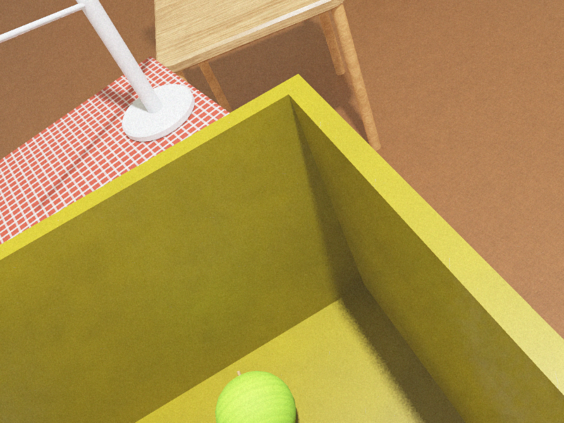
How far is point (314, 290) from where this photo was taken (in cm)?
46.3

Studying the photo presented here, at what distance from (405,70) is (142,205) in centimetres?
144.4

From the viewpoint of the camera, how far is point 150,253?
0.36 metres

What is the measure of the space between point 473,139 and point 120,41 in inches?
38.67

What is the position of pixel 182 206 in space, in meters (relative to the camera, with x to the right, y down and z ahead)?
(-0.064, -0.003, 0.351)

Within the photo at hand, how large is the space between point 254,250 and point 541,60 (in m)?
1.37

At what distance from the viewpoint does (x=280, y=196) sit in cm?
38.1

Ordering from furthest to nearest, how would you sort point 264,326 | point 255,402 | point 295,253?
1. point 264,326
2. point 295,253
3. point 255,402

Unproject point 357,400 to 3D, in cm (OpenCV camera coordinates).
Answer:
(5.8, 14.6, 42.4)

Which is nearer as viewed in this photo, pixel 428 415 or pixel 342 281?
pixel 428 415

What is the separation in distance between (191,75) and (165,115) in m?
1.35

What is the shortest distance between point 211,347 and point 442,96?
4.119 ft

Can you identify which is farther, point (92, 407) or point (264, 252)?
point (92, 407)

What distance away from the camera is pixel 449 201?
1.29 m

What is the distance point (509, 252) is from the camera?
115.6cm

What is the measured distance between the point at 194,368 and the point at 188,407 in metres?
0.04

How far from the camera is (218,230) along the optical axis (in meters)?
0.38

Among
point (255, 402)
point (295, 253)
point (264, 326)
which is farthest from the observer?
point (264, 326)

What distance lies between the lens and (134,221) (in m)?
0.34

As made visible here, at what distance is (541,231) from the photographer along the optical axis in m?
1.16

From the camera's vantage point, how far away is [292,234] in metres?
0.41

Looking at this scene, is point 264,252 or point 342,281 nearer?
point 264,252

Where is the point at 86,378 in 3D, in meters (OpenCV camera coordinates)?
(-0.147, 0.125, 0.413)
